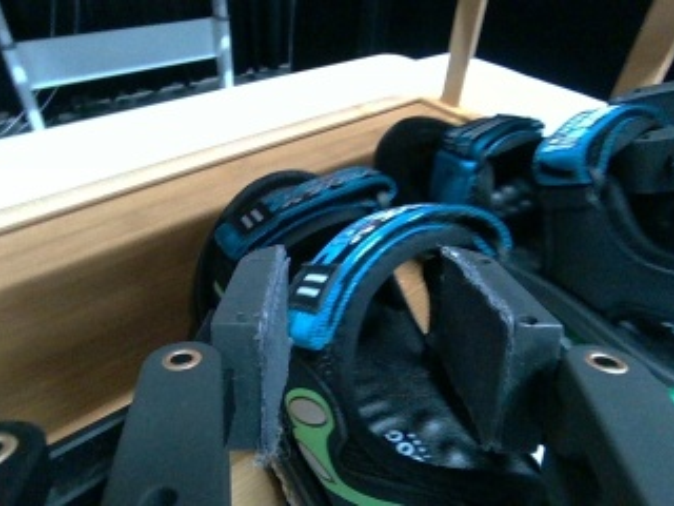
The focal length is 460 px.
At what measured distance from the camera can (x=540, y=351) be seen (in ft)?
0.242

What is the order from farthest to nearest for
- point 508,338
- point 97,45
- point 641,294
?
point 97,45 → point 641,294 → point 508,338

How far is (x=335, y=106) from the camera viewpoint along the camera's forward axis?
41.6cm

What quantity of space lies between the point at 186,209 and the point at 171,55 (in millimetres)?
1846

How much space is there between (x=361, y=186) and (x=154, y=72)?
230.8cm

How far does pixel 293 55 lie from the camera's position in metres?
1.867

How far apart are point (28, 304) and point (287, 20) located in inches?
74.68

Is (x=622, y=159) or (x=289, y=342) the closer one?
(x=289, y=342)

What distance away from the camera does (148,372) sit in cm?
6.5

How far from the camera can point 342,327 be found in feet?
0.294

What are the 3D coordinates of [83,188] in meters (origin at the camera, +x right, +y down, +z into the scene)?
(-0.157, -0.040, 0.275)

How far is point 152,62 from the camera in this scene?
1800 mm

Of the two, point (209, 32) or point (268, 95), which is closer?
point (268, 95)

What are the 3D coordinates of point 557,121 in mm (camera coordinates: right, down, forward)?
(196, -118, 412)

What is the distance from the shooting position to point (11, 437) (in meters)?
0.055

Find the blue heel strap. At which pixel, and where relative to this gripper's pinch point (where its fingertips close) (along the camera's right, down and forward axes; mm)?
(373,247), offset (2, -8, -5)

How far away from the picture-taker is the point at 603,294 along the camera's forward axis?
16.9cm

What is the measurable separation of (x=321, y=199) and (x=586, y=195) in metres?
0.091
